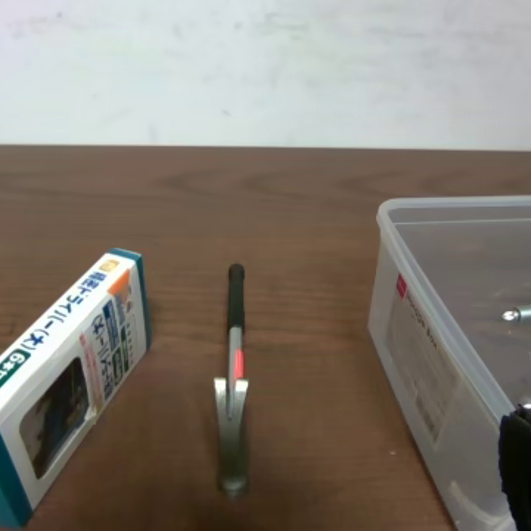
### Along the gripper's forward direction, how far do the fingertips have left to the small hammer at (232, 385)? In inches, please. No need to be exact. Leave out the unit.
5

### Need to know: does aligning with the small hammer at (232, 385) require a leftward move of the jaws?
yes

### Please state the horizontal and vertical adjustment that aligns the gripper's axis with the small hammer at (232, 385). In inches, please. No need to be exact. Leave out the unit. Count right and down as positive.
[-1, 3]

